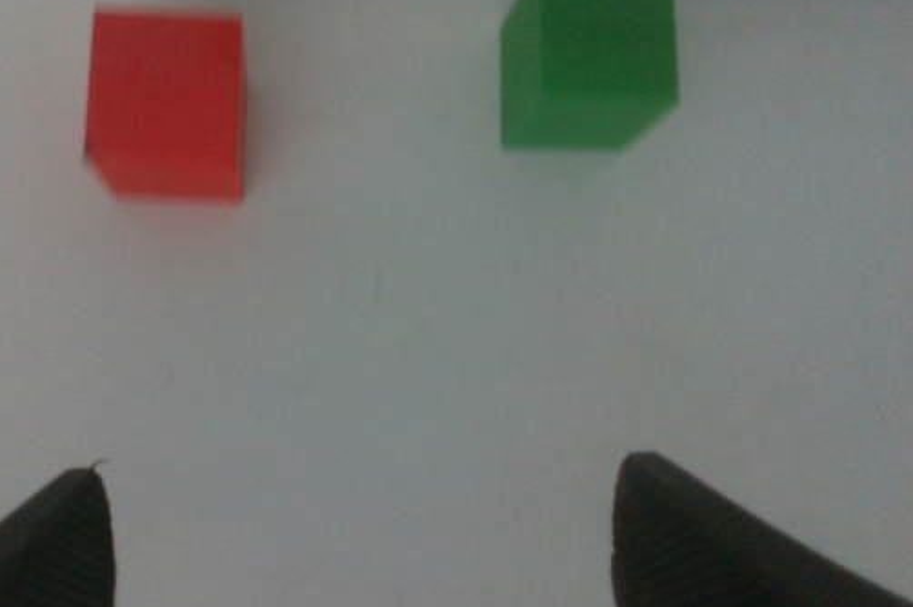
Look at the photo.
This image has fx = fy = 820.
1. How far forward, along the gripper's axis, is the red cube at 166,77 from the tips of the jaws? Tell me briefly.
About 17.9cm, forward only.
2. Report the depth value at the green cube at 586,31. Tell me briefly.
About 27.4cm from the camera.
3. To point the jaws dead-on at the red cube at 166,77, how much should they move horizontally and vertically in the gripper's own frame? Tell me briefly.
About 5.8cm to the left and 4.2cm up.
4. What lateral correction lines the TCP up with the green cube at 586,31? Tell me briefly.
Roughly 8.0cm to the right.
